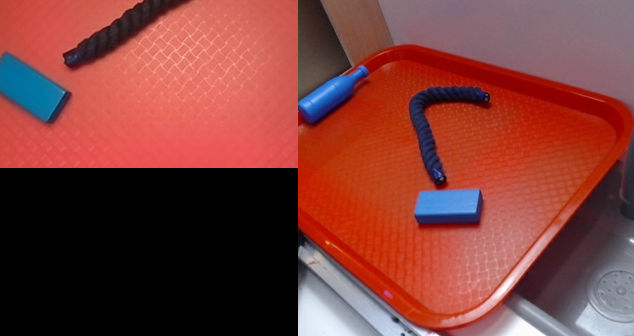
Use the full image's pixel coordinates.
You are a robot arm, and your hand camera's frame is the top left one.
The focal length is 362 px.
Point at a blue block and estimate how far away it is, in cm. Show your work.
Pixel: (27, 86)
Edges: (16, 104), (37, 72)
Span in pixels = √((37 - 16)² + (104 - 72)²) = 38 px
Physical span ≈ 3.2 cm
Depth = focal length × physical span / span in pixels = 362 × 3.2 / 38 = 30.5 cm
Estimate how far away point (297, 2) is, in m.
0.309
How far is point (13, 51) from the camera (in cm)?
30.8
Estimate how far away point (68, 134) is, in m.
0.302
